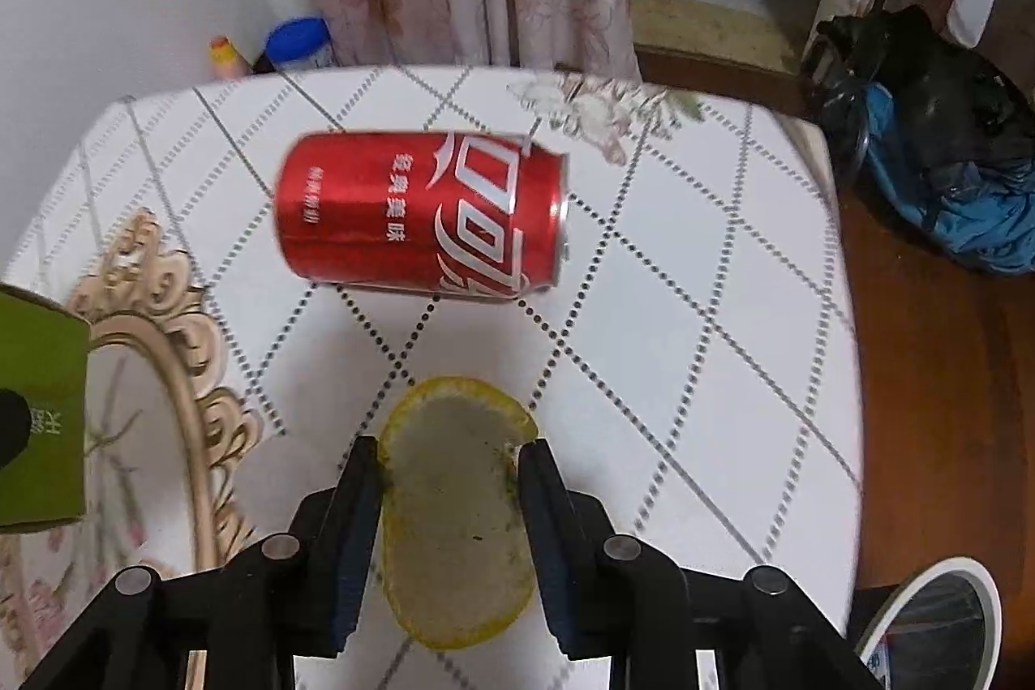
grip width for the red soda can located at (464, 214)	59 mm.
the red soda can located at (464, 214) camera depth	165 mm.
